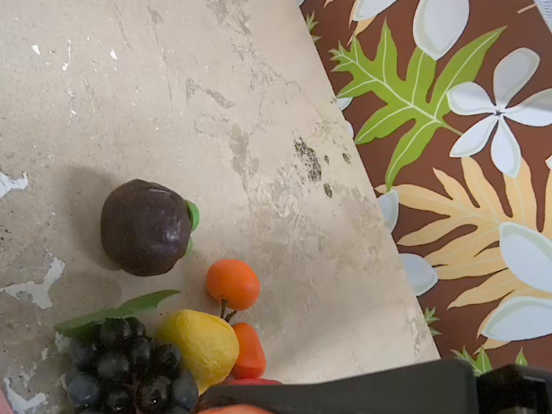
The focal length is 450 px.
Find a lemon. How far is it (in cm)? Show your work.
Position in the image: (204, 338)
Edges: (183, 357), (228, 323)
Apparent size = sqrt((228 - 183)^2 + (357 - 323)^2) = 56 px
True size ≈ 3.9 cm
Depth = focal length * true size / apparent size = 450 * 3.9 / 56 = 31.3 cm
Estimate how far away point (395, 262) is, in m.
0.657
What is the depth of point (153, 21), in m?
0.432
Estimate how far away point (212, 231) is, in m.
0.402
